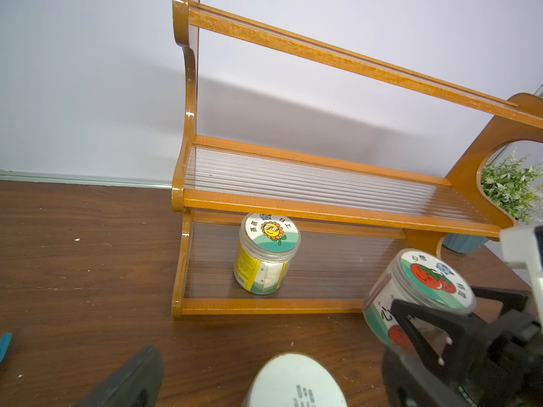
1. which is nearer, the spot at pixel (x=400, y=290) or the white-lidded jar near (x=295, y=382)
the white-lidded jar near (x=295, y=382)
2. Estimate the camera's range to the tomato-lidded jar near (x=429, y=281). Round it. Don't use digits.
twenty-five centimetres
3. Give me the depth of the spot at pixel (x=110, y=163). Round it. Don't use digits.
forty-seven centimetres
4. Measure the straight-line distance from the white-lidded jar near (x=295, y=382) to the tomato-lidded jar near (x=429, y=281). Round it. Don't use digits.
eighteen centimetres
